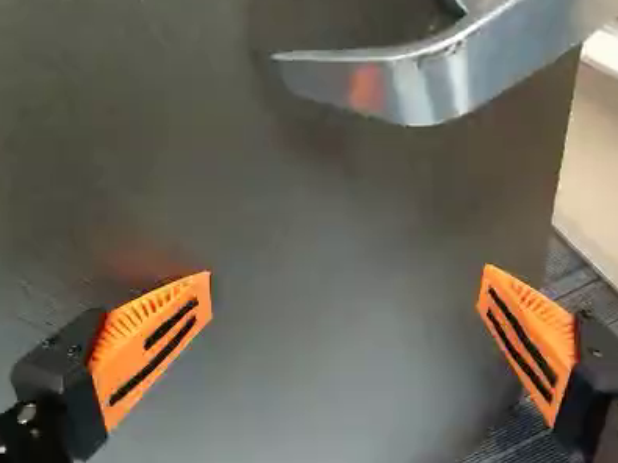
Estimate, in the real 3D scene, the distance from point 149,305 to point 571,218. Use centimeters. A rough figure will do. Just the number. 117
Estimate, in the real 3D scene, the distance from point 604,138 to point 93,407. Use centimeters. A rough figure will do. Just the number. 103
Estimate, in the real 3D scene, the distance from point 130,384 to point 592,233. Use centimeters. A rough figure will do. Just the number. 115
